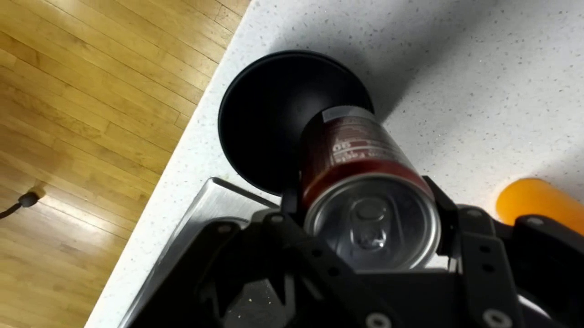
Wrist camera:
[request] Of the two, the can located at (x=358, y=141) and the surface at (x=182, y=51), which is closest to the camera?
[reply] can located at (x=358, y=141)
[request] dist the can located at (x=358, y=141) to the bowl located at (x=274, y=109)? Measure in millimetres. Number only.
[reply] 137
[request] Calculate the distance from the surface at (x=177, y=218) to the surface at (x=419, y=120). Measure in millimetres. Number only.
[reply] 272
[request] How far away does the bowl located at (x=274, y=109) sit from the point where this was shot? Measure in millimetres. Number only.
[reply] 277
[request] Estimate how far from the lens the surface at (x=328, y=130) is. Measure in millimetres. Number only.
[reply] 173
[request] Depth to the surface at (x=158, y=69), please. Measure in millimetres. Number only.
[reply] 1125
